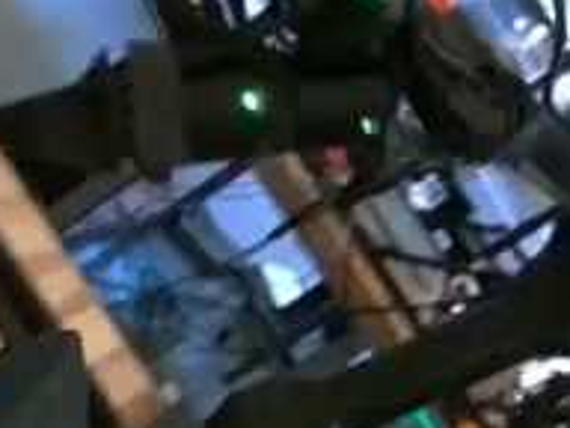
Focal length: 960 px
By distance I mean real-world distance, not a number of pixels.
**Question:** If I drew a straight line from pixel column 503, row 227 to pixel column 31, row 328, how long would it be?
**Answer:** 2.756 m

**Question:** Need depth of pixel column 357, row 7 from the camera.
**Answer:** 0.441 m

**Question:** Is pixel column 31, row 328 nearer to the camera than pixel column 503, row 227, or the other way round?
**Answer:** Pixel column 31, row 328

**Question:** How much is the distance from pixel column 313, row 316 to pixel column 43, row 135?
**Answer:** 2.966 m

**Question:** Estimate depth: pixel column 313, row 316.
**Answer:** 3.381 m

